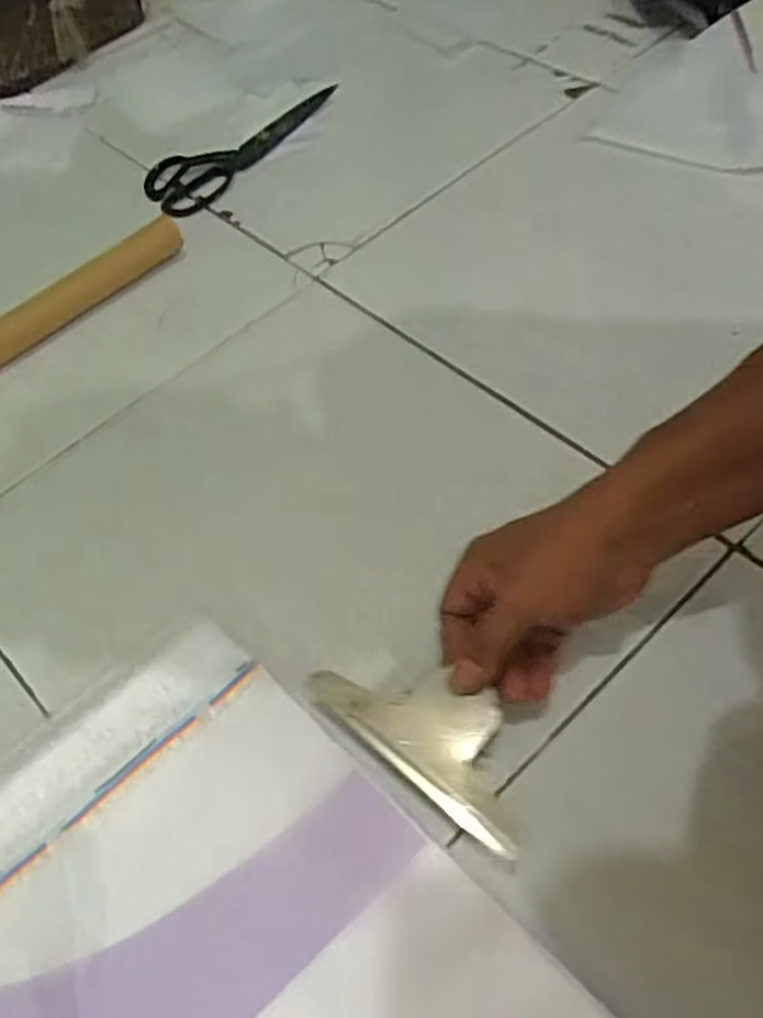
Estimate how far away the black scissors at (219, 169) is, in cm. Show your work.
Edge pixels: (145, 178), (335, 92)
Physical span across the line of sight ~ 21.1 cm
Span in the image = sqrt((335 - 145)**2 + (178 - 92)**2) = 209 px
Focal length ~ 760 px
Depth = focal length * physical span / span in the image = 760 * 21.1 / 209 = 76.7 cm
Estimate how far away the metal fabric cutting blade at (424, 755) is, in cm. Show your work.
Edge pixels: (311, 679), (515, 854)
Physical span across the line of sight ~ 15.0 cm
Span in the image = sqrt((515 - 311)**2 + (854 - 679)**2) = 269 px
Depth = focal length * physical span / span in the image = 760 * 15.0 / 269 = 42.4 cm
